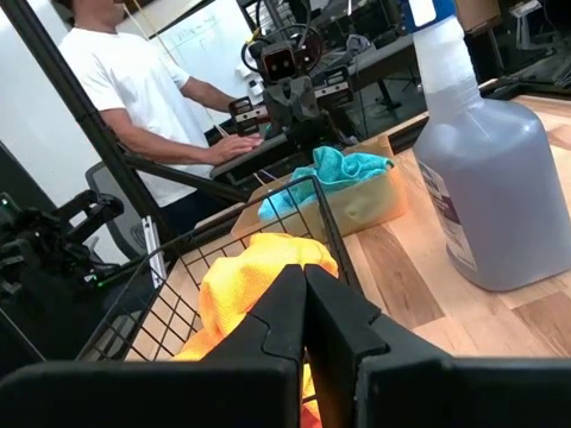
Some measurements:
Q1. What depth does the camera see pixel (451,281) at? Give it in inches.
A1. About 14.4 in.

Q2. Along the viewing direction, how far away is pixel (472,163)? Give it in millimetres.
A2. About 289 mm.

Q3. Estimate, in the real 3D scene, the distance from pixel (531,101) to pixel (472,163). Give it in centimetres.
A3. About 47.9 cm.

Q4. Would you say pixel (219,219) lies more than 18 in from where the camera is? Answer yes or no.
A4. Yes.

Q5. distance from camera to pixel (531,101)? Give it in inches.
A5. About 25.8 in.

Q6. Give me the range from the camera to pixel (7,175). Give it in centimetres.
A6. About 244.4 cm.

